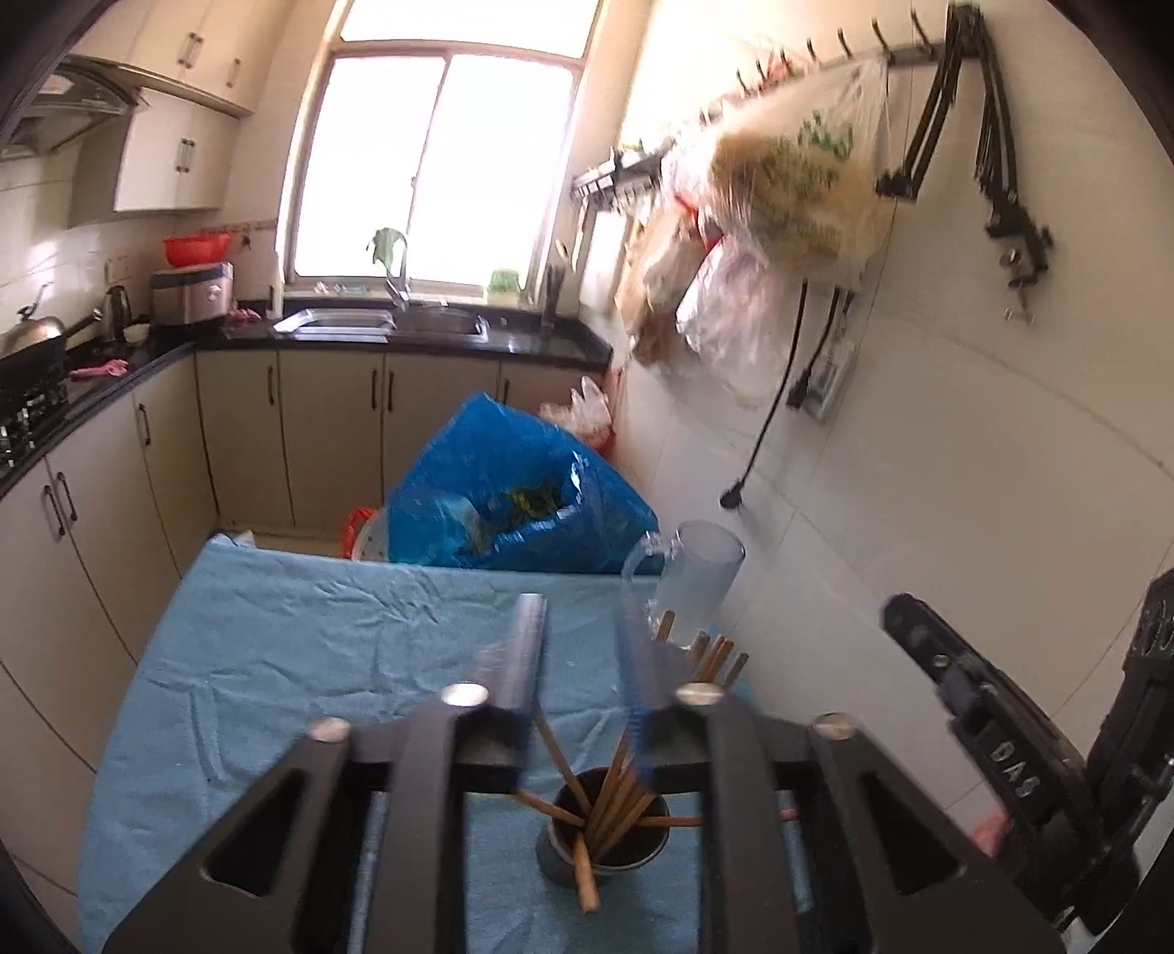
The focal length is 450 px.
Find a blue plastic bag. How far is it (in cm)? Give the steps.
Position in the image: (507, 492)
Edge pixels: (403, 477), (636, 491)
Size in the image = √((636 - 403)² + (491 - 477)²) = 233 px
Physical size ≈ 41.5 cm
Distance = focal length · physical size / size in the image = 450 · 41.5 / 233 = 80.2 cm
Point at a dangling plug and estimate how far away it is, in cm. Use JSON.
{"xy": [734, 500], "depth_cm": 70.4}
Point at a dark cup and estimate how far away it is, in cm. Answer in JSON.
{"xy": [606, 845], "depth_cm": 24.7}
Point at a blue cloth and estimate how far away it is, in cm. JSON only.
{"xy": [294, 661], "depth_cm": 37.3}
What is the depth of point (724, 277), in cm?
57.5
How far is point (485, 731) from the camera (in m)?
0.073
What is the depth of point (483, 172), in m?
1.513
